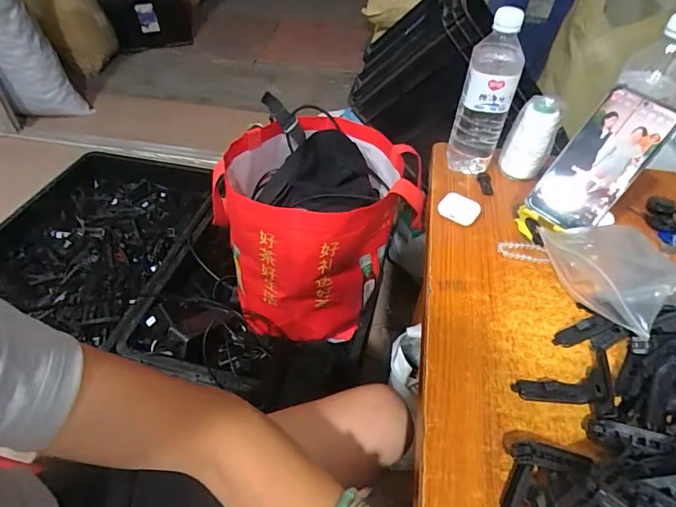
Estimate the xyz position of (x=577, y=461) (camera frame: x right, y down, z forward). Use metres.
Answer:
(0.191, 0.166, 0.340)

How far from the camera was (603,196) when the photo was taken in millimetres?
486

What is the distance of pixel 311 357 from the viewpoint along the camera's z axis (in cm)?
68.4

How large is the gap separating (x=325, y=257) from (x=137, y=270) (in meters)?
0.507

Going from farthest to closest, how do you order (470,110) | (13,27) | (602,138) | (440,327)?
(13,27)
(470,110)
(602,138)
(440,327)

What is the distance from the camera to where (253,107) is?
2003 mm

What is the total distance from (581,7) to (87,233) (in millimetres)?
1441

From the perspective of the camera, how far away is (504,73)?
540mm

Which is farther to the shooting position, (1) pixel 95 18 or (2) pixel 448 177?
(1) pixel 95 18

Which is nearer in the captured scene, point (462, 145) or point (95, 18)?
point (462, 145)

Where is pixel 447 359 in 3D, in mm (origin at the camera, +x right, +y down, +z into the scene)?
(106, 102, 413)

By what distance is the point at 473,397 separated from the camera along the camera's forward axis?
38.6cm

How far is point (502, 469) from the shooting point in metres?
0.345

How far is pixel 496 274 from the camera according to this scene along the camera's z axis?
496 millimetres

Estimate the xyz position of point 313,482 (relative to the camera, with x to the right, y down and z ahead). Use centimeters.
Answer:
(-1.6, 15.4, 28.7)

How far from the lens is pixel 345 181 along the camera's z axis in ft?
2.273

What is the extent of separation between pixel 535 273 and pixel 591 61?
1.195 meters

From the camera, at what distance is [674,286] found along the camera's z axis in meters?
0.436

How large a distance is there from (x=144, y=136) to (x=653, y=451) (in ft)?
7.006

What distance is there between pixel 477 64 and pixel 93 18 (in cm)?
232.4

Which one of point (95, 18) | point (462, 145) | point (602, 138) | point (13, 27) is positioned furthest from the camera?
point (95, 18)

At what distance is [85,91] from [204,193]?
4.681 feet

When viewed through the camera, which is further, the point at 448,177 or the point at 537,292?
the point at 448,177
